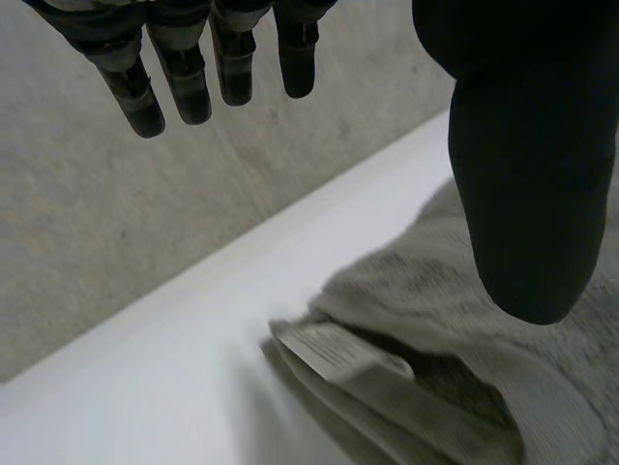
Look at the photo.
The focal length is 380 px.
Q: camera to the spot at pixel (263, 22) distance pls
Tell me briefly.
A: 623 mm.
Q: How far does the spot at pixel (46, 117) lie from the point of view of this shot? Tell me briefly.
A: 522 mm, roughly.
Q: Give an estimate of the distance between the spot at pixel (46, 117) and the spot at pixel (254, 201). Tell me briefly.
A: About 319 mm, straight-line.
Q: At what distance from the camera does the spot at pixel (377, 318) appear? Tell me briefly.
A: Depth: 212 mm.
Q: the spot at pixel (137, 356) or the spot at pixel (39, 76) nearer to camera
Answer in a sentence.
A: The spot at pixel (137, 356) is nearer.
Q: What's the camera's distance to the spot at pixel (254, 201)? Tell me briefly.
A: Looks like 655 mm.
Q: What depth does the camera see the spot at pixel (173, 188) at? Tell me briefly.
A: Approximately 600 mm.
